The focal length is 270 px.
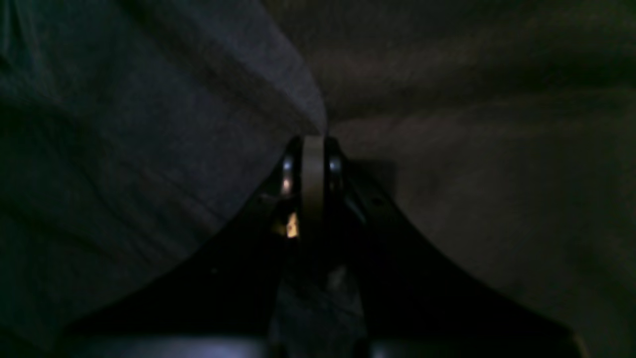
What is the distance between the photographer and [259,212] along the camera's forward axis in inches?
3.04

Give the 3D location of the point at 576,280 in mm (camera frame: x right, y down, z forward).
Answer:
(130, 51, 135)

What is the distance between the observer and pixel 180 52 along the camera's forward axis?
5.15 inches

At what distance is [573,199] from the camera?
0.13m

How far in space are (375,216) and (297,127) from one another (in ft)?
0.24

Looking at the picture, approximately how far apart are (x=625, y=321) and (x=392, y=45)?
7.29 inches

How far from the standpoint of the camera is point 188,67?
0.13m

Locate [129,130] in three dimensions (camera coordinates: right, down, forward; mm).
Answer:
(-95, -25, 136)

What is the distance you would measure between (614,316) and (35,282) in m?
0.31

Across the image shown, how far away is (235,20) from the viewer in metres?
0.13

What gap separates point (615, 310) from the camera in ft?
0.45

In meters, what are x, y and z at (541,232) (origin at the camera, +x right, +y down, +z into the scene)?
(0.110, 0.026, 0.133)

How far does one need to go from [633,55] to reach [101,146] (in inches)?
10.17

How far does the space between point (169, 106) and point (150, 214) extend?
5.7cm

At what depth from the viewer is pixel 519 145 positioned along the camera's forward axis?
128 mm

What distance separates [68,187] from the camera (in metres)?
0.14

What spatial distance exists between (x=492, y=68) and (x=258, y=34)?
0.11 metres

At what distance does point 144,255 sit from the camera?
14.4cm
